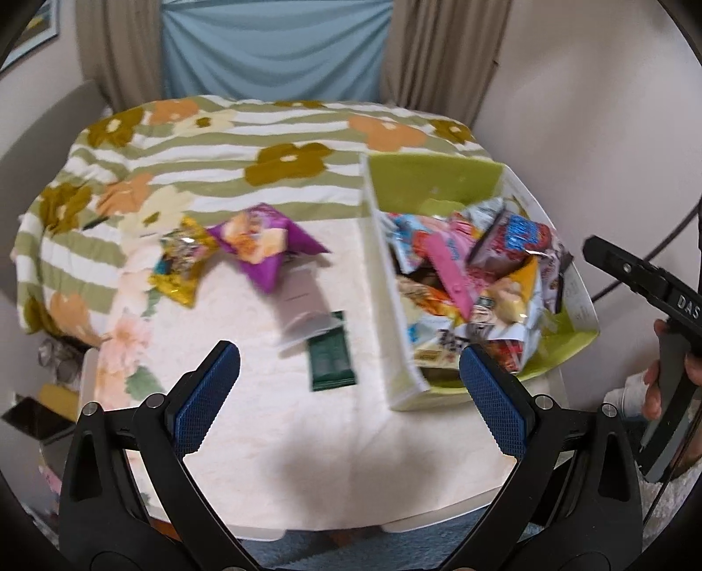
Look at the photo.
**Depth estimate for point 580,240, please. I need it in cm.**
67.7 centimetres

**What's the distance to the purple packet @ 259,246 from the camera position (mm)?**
302 millimetres

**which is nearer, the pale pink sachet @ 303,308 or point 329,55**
The pale pink sachet @ 303,308

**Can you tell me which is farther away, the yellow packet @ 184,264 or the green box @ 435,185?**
The green box

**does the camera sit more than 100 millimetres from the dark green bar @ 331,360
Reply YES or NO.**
YES

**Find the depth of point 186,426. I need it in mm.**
59 millimetres

